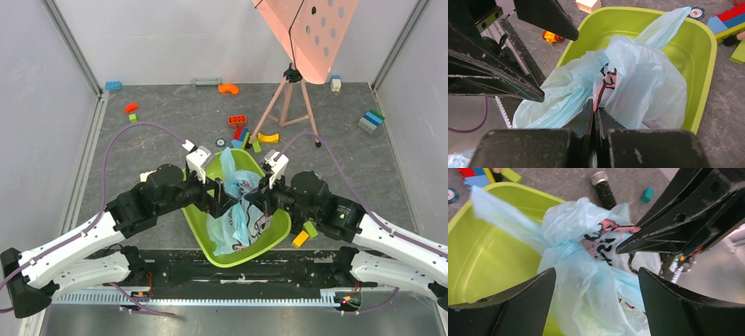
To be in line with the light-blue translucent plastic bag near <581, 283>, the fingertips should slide 19 mm to the left.
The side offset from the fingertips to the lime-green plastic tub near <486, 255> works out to 230 mm to the left.
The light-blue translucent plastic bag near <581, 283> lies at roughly 177 mm from the camera.
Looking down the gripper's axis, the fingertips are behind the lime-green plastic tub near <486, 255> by 114 mm.
